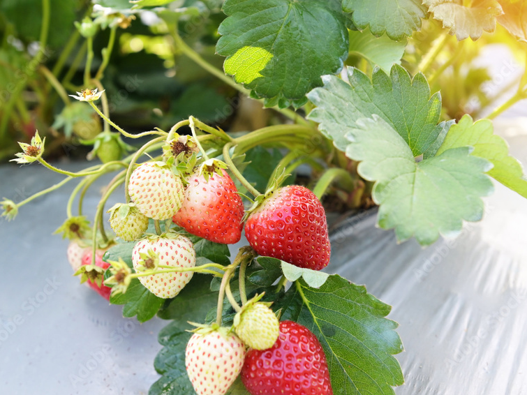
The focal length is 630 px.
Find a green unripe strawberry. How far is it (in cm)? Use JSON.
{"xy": [257, 326], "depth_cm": 21.5}
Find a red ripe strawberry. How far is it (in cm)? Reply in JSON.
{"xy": [290, 372], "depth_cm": 22.7}
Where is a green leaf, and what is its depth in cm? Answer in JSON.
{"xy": [350, 350], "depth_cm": 24.8}
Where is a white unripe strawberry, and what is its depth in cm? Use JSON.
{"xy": [213, 362], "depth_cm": 21.6}
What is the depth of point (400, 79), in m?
0.25
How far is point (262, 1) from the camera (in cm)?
27.6
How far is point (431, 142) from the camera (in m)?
0.25
